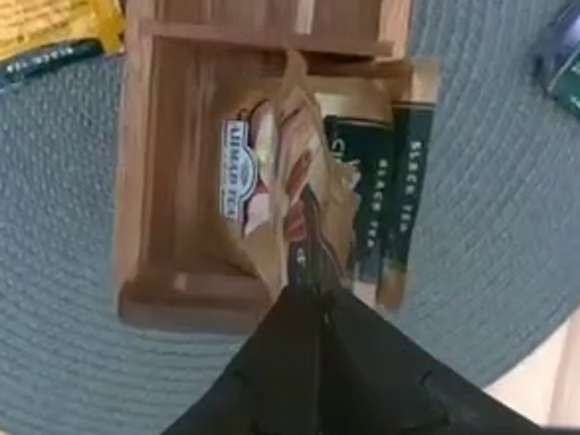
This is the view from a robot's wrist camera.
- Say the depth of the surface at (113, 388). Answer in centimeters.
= 24.6
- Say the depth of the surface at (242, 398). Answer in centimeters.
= 6.7
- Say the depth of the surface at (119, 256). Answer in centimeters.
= 18.7
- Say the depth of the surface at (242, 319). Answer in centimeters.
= 17.7
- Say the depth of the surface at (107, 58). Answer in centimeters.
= 22.2
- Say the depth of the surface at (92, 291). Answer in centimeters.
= 23.9
